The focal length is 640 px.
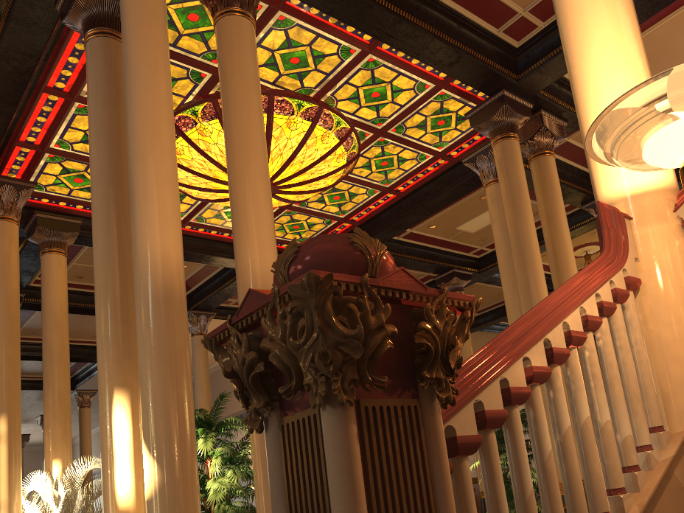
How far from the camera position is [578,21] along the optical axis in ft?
10.1

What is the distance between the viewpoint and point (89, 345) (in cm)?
1748

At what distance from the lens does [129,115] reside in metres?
5.24

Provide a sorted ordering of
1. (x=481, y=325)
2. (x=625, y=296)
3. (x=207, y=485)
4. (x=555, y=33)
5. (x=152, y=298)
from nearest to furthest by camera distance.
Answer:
(x=625, y=296) → (x=152, y=298) → (x=207, y=485) → (x=555, y=33) → (x=481, y=325)

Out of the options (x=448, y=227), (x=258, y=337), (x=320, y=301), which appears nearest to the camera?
(x=320, y=301)

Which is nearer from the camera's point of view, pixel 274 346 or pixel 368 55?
pixel 274 346

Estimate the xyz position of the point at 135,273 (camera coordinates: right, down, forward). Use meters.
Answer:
(-1.46, 0.13, 4.78)

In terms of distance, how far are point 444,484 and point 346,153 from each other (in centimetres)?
853

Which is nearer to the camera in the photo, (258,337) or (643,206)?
(258,337)

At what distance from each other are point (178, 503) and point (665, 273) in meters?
3.26

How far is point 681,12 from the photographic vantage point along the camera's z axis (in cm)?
800

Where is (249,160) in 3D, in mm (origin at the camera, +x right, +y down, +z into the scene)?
(-767, -775, 5629)

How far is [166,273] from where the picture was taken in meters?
4.73

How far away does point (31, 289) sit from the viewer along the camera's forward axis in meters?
13.4

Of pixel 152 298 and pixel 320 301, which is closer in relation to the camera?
pixel 320 301

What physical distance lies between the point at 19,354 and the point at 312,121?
4.80 metres

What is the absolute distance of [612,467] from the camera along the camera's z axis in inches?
79.8

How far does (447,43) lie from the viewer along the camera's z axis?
764cm

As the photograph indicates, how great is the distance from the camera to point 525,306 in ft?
25.4

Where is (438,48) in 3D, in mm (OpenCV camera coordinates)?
(1076, -2326, 7693)

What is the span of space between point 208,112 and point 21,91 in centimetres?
201

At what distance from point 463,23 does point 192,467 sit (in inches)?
229

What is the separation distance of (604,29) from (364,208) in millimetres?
8767
